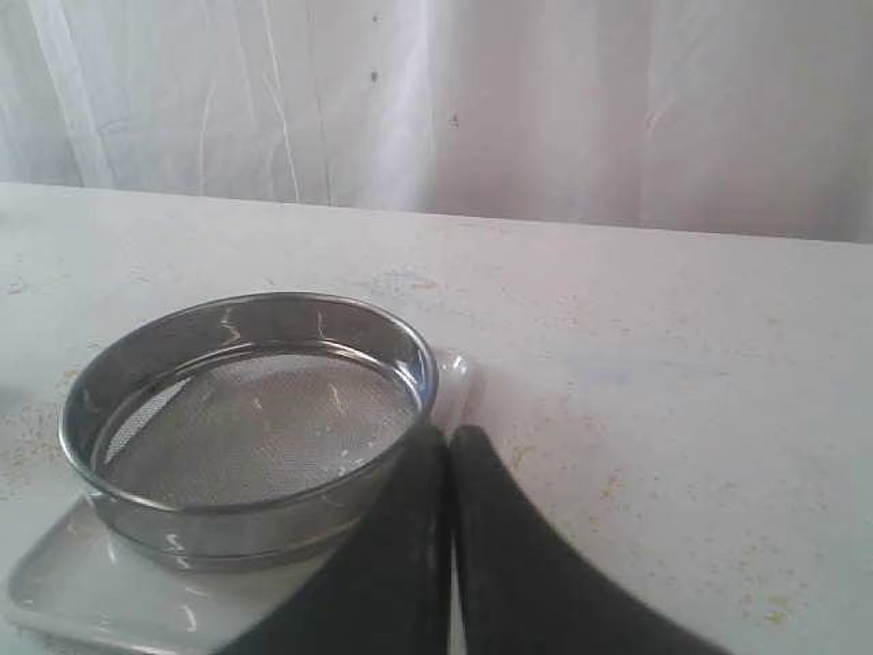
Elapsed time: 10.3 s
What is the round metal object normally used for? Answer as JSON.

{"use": "sifting or straining"}

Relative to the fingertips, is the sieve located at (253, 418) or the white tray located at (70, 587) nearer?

white tray

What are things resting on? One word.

Table

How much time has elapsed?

10.3 seconds

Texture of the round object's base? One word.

Mesh

